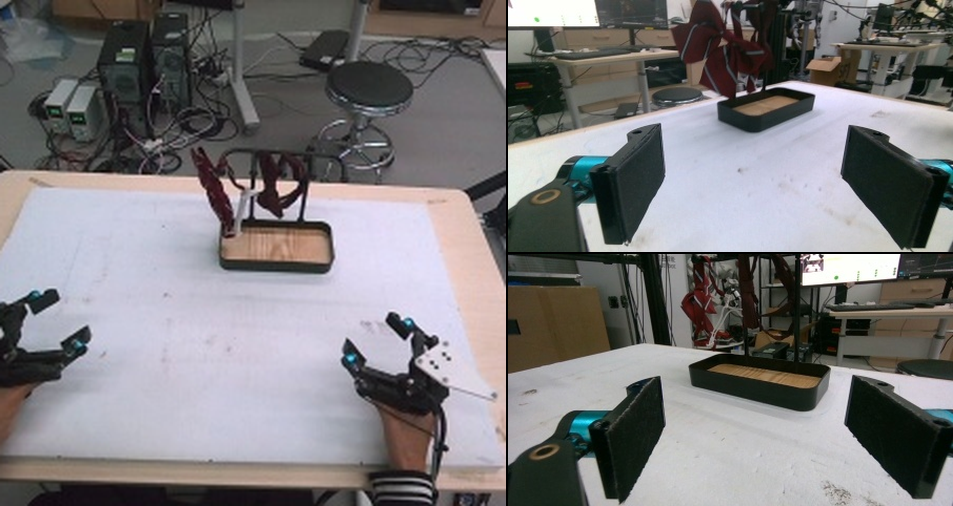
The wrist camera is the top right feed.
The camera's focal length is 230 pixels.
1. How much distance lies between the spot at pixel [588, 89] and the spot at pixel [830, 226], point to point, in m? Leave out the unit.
1.850
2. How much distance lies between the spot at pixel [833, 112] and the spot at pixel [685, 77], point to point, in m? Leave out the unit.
2.745
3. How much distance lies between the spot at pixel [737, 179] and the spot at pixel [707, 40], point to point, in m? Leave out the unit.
0.211
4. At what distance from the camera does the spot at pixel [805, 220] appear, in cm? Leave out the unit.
19.7
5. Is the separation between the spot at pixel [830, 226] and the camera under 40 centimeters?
Yes.
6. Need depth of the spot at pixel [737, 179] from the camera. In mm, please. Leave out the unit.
252
